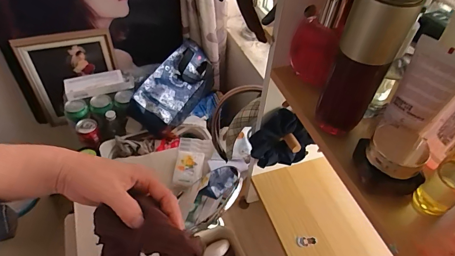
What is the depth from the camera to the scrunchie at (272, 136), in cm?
46.0
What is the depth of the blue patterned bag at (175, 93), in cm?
92.0
